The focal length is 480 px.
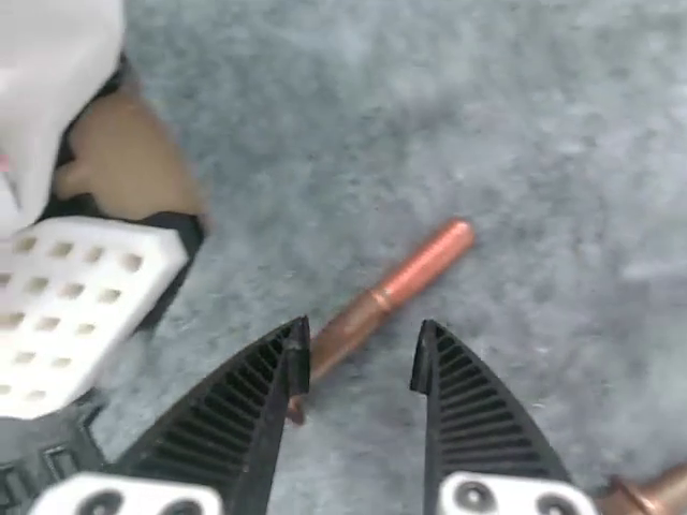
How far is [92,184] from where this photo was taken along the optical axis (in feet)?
0.426

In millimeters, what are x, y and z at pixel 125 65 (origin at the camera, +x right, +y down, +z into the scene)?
(-61, -51, 128)

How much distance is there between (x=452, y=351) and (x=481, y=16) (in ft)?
0.284

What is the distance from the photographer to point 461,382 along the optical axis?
103mm

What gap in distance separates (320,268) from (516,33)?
8.1cm

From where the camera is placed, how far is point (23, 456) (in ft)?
0.452

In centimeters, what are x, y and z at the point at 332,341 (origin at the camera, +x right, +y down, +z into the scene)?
(-0.6, 2.3, 13.3)

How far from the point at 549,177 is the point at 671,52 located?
4.5 centimetres

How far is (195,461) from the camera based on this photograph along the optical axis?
8.2cm

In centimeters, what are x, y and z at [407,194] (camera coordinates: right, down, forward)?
(1.4, -1.7, 13.1)

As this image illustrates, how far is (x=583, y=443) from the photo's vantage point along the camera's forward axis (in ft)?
0.450

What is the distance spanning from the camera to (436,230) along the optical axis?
0.132 m

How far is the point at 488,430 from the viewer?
0.296 feet

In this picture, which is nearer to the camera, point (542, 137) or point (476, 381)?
point (476, 381)

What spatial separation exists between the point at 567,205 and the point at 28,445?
0.541ft

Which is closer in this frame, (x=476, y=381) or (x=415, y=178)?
(x=476, y=381)

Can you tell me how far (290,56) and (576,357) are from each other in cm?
11.3

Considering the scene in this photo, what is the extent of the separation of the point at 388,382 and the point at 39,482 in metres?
0.105

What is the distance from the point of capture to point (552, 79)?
5.05 inches

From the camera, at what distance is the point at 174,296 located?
0.441 ft
